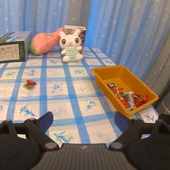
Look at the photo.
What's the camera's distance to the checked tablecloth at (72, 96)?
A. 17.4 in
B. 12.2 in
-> A.
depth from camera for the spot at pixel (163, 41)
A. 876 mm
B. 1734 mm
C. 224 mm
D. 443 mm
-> A.
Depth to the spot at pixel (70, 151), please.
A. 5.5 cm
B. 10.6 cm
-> A.
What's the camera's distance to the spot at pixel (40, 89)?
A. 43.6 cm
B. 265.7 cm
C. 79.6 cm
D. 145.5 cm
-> A.
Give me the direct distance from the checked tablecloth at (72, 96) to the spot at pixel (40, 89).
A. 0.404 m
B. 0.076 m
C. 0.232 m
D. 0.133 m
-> D.
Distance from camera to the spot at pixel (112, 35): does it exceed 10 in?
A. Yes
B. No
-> A.
